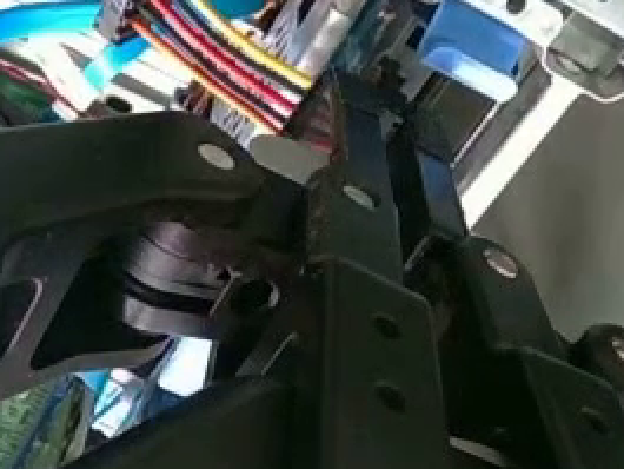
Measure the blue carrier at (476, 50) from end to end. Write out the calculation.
Real size ≈ 1.8 cm
Opposite edges: (424, 23), (518, 72)
Size in pixels = √((518 − 424)² + (72 − 23)²) = 106 px
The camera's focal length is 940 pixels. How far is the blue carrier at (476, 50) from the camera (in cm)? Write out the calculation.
Depth = focal length × real size / size in pixels = 940 × 1.8 / 106 = 16.0 cm
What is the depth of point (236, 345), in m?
0.113
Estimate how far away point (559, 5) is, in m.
0.148
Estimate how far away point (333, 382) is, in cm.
8.1
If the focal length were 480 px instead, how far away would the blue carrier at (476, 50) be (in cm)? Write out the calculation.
Depth = focal length × real size / size in pixels = 480 × 1.8 / 106 = 8.2 cm
